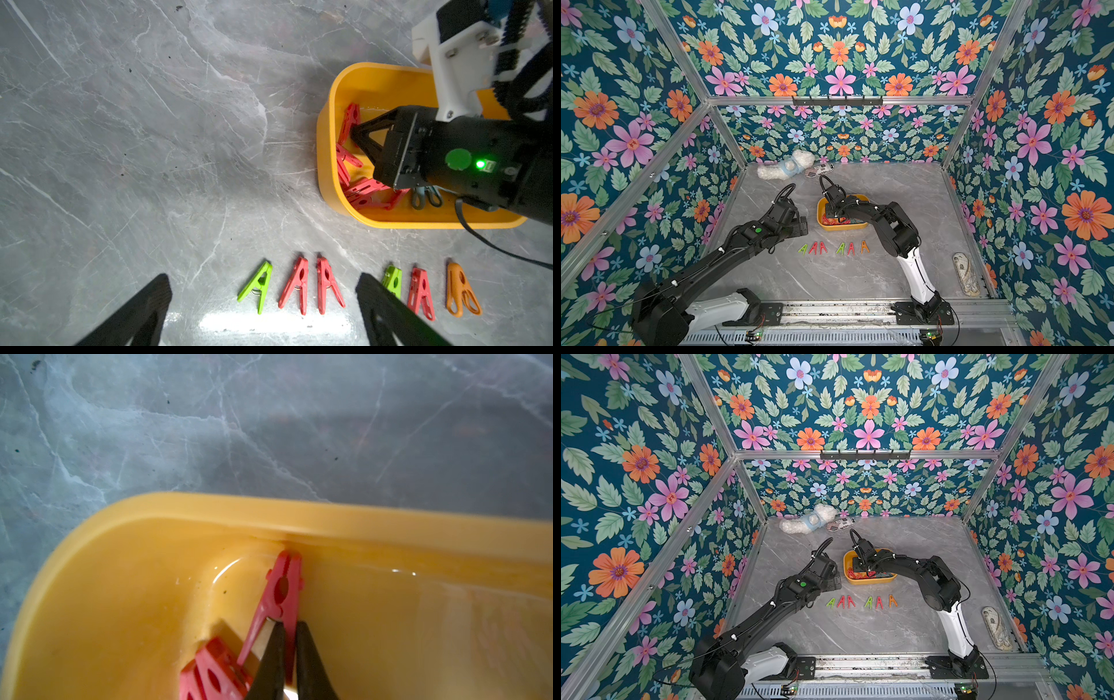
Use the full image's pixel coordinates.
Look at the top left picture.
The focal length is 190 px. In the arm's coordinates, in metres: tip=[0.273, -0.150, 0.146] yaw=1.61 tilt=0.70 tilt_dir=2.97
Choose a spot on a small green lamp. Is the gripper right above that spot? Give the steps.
Small green lamp: pixel (480, 163)
Spot straight below the gripper: (248, 245)
Gap right in the picture ≈ 0.130 m
Gap up in the picture ≈ 0.058 m
Picture right, in the arm's axes = (cos(yaw), sin(yaw)) = (cos(1.61), sin(1.61)) = (-0.039, 0.999)
Picture up, in the arm's axes = (-sin(yaw), cos(yaw)) = (-0.999, -0.039)
Move = gap right × picture right + gap up × picture up = 0.130 × (-0.039, 0.999) + 0.058 × (-0.999, -0.039) = (-0.063, 0.128) m
Goal = tip + move = (0.273, -0.150) + (-0.063, 0.128) = (0.210, -0.022) m
Length of the move = √((-0.063)² + 0.128²) = 0.143 m
Lined up (within 0.02 m)? 0.143 ≥ 0.02, so no
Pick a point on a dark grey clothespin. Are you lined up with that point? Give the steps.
Dark grey clothespin: pixel (422, 198)
Spot straight below the gripper: (248, 245)
Gap right in the picture ≈ 0.218 m
Gap up in the picture ≈ 0.049 m
Picture right, in the arm's axes = (cos(yaw), sin(yaw)) = (cos(1.61), sin(1.61)) = (-0.039, 0.999)
Picture up, in the arm's axes = (-sin(yaw), cos(yaw)) = (-0.999, -0.039)
Move = gap right × picture right + gap up × picture up = 0.218 × (-0.039, 0.999) + 0.049 × (-0.999, -0.039) = (-0.057, 0.216) m
Goal = tip + move = (0.273, -0.150) + (-0.057, 0.216) = (0.216, 0.066) m
Length of the move = √((-0.057)² + 0.216²) = 0.223 m
Lined up (within 0.02 m)? 0.223 ≥ 0.02, so no
